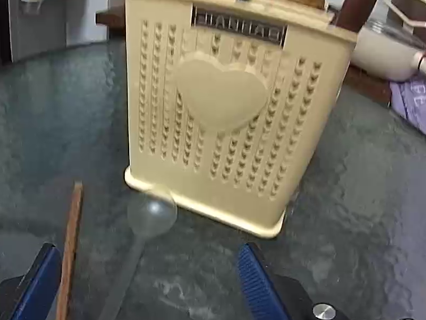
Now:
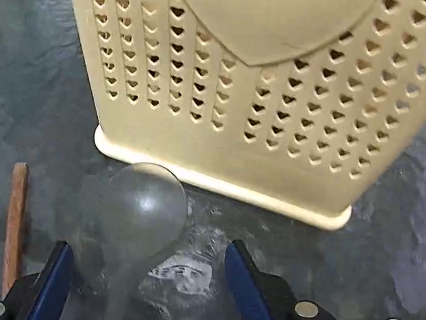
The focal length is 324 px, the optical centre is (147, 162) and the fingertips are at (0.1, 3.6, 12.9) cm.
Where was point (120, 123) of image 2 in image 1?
[143, 166]
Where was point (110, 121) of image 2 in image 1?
[136, 164]
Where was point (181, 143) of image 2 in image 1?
[177, 179]
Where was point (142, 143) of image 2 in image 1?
[154, 179]
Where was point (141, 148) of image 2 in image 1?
[153, 182]
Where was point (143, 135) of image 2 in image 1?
[155, 174]
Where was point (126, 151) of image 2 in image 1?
[143, 184]
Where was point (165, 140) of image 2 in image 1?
[168, 177]
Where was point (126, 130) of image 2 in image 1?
[145, 170]
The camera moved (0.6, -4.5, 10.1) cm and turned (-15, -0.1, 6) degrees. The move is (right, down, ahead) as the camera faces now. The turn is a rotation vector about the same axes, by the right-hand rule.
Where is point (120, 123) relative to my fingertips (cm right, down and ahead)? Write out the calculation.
Match in image 1: (143, 166)
Lens distortion: small
With the camera's turn undone = (143, 166) rotated by (15, 0.1, -6) degrees = (139, 80)
Parallax in y = 80 - 123 = -43 px
Pixels from centre = 80 - 162 = -82 px
Depth = (focal length * move down - pixels from centre * move ahead) / parallax = (324 * (-4.5) - (-82) * 10.1) / (-43) = (-1458 - (-828.2)) / (-43) = -629.8 / (-43) = 14.6 cm
Right of the camera = (x - centre x) * depth / focal length = (120 - 147) * 14.6 / 324 = -1.2 cm
Down from the camera = (y - centre y) * depth / focal length = (123 - 162) * 14.6 / 324 = -1.8 cm
From the fingertips = (right, down, depth) - fingertips = (-1.2, -1.8, 14.6) - (0.1, 3.6, 12.9) = (-1.3, -5.4, 1.7) cm
Would the fingertips close on that exact spot? no
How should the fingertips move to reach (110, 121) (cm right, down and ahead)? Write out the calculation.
Match in image 1: (136, 164)
Lens distortion: small
With the camera's turn undone = (136, 164) rotated by (15, 0.1, -6) degrees = (132, 79)
Parallax in y = 79 - 121 = -42 px
Pixels from centre = 79 - 162 = -83 px
Depth = (focal length * move down - pixels from centre * move ahead) / parallax = (324 * (-4.5) - (-83) * 10.1) / (-42) = (-1458 - (-838.3)) / (-42) = -619.7 / (-42) = 14.8 cm
Right of the camera = (x - centre x) * depth / focal length = (110 - 147) * 14.8 / 324 = -1.7 cm
Down from the camera = (y - centre y) * depth / focal length = (121 - 162) * 14.8 / 324 = -1.9 cm
From the fingertips = (right, down, depth) - fingertips = (-1.7, -1.9, 14.8) - (0.1, 3.6, 12.9) = (-1.8, -5.5, 1.9) cm
Would the fingertips close on that exact spot? no
